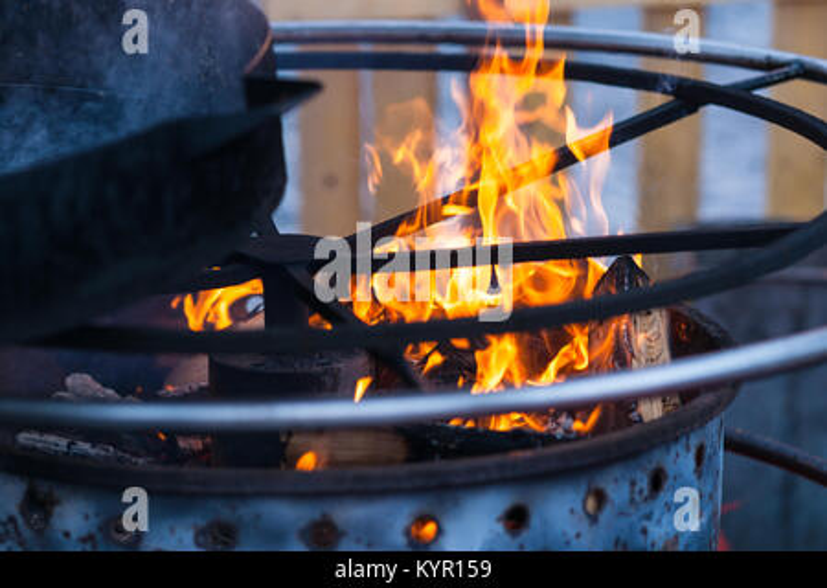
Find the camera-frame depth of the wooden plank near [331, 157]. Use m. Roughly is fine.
1.9 m.
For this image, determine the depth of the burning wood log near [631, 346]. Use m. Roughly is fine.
1.1 m.
